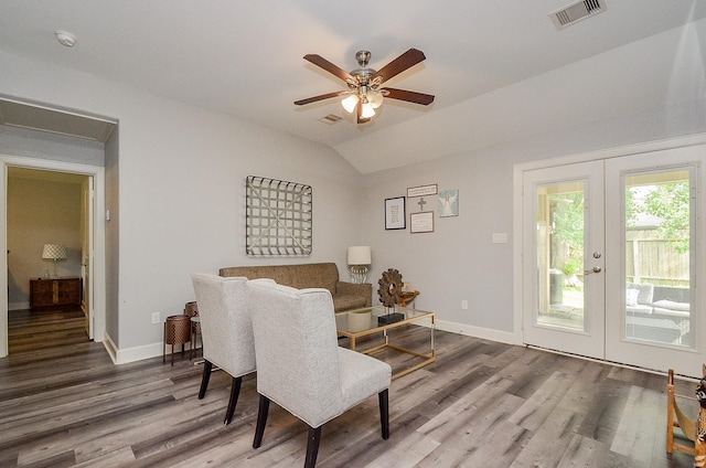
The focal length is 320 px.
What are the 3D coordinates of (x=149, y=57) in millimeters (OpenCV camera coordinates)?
(-1742, -1506, 2721)

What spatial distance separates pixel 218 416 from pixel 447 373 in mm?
1947

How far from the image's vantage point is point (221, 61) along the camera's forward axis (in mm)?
2766

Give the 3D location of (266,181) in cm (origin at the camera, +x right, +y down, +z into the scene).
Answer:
(-118, -71, 432)

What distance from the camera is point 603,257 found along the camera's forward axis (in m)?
3.21

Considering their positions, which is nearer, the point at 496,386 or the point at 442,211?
the point at 496,386

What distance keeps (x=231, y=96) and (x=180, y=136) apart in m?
0.75

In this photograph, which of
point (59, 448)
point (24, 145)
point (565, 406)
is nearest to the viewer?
point (59, 448)

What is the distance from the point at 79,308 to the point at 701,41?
349 inches

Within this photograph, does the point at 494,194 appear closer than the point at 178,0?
No

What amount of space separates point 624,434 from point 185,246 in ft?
13.5

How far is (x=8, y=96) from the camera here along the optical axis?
8.91 ft

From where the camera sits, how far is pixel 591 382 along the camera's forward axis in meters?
2.76

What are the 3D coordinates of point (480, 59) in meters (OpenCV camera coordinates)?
(1.09, -1.49, 2.71)

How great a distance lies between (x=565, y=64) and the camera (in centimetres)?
279

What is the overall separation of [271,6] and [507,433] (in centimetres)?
318

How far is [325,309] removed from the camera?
1562mm

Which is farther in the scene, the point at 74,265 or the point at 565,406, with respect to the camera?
the point at 74,265

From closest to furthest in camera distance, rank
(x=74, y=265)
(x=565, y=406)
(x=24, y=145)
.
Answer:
1. (x=565, y=406)
2. (x=24, y=145)
3. (x=74, y=265)

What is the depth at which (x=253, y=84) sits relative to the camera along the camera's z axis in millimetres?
3164

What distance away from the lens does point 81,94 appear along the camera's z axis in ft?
9.84

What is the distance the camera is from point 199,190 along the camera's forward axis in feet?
12.2

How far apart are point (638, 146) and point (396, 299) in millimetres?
2716
